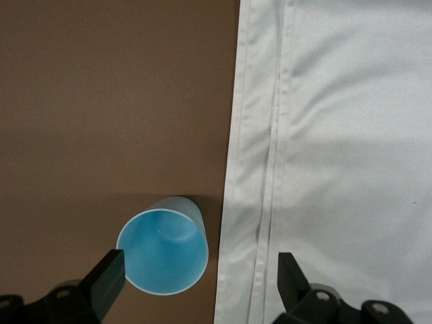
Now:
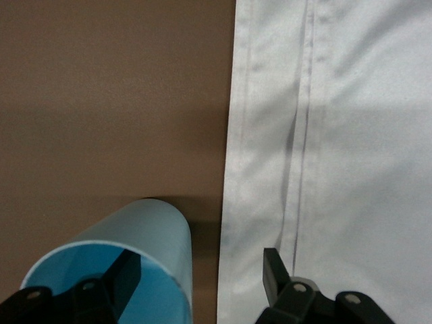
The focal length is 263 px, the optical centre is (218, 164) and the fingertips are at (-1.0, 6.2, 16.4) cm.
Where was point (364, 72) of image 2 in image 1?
[309, 122]
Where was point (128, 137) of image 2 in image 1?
[164, 156]
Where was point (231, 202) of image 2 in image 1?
[229, 200]
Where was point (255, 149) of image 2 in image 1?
[244, 166]
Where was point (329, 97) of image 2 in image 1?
[288, 136]
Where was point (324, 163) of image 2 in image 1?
[286, 176]
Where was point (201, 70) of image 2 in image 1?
[212, 117]
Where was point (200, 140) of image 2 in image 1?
[210, 159]
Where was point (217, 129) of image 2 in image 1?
[221, 153]
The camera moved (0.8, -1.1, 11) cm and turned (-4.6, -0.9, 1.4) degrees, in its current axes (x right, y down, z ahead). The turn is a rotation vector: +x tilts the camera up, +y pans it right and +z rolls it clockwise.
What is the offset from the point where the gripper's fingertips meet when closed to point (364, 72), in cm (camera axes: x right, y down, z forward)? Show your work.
Same point in image 1: (309, 122)
Lens distortion: small
With the camera's turn undone = (309, 122) rotated by (4.6, 0.9, -1.4) degrees = (314, 97)
Shift in x = 314 - 364 = -50 px
Pixels from centre = 314 - 218 = 96 px
Depth = (focal length * move right - pixels from centre * move ahead) / shift = (263 * 0.8 - 96 * 11) / (-50) = (210.4 - 1056) / (-50) = -845.6 / (-50) = 16.9 cm
Right of the camera ~ 9.5 cm
Down from the camera ~ -6.1 cm
From the fingertips = (right, down, depth) - fingertips = (9.5, -6.1, 16.9) - (-1.0, 6.2, 16.4) = (10.5, -12.3, 0.5) cm
Between the fingers? no
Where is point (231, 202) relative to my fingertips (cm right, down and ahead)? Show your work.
Same point in image 1: (229, 200)
Lens distortion: small
With the camera's turn undone = (229, 200) rotated by (4.6, 0.9, -1.4) degrees = (234, 178)
Shift in y = 178 - 202 = -24 px
Pixels from centre = 178 - 164 = 14 px
Depth = (focal length * move down - pixels from centre * move ahead) / shift = (263 * (-1.1) - 14 * 11) / (-24) = (-289.3 - 154) / (-24) = -443.3 / (-24) = 18.5 cm
Right of the camera = (x - centre x) * depth / focal length = (231 - 218) * 18.5 / 263 = 0.9 cm
Down from the camera = (y - centre y) * depth / focal length = (202 - 164) * 18.5 / 263 = 2.7 cm
From the fingertips = (right, down, depth) - fingertips = (0.9, 2.7, 18.5) - (-1.0, 6.2, 16.4) = (1.9, -3.5, 2.1) cm
Between the fingers? no
